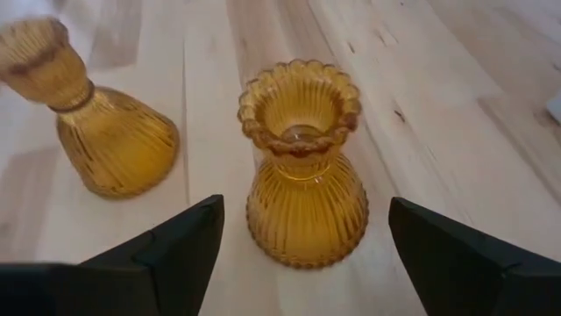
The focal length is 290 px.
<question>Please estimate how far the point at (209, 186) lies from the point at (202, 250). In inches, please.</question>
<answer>Straight line: 3.9 in.</answer>
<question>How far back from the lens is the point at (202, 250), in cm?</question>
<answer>8.3 cm or so.</answer>
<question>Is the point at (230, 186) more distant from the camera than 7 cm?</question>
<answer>yep</answer>
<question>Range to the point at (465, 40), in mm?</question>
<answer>Depth: 221 mm.</answer>
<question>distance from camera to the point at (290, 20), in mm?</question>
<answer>Roughly 262 mm from the viewpoint.</answer>
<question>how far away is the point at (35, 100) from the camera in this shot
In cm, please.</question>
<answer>I'd estimate 13.7 cm.</answer>
